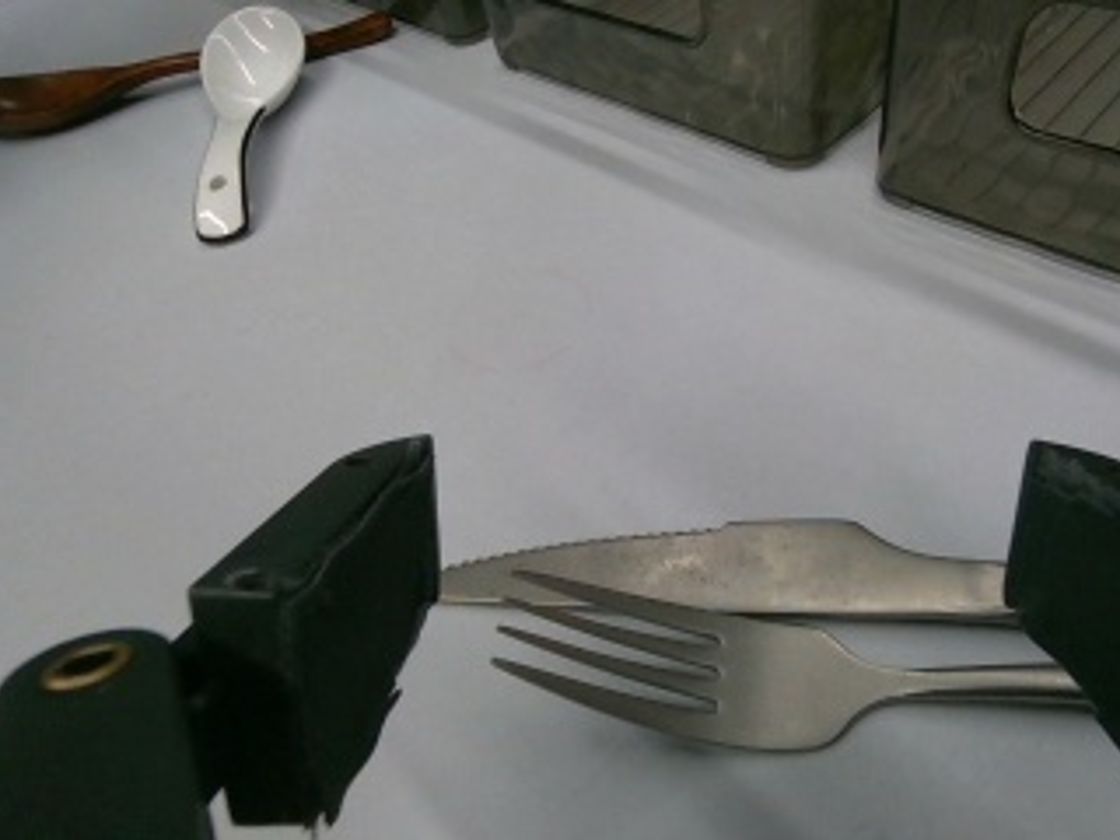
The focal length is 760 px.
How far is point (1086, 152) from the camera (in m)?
0.169
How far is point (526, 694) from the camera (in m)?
0.139
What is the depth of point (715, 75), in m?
0.225
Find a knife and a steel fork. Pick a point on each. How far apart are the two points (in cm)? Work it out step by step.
Knife: at (778, 568), depth ~ 14.7 cm
Steel fork: at (778, 691), depth ~ 13.2 cm
Difference across the image ~ 1.9 cm
Depth difference = 14.7 - 13.2 = 1.5 cm
Straight-line distance = sqrt(difference across the image**2 + depth difference**2) = sqrt(1.9**2 + 1.5**2) = 2.4 cm
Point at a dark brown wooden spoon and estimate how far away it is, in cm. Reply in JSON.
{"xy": [36, 103], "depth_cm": 30.9}
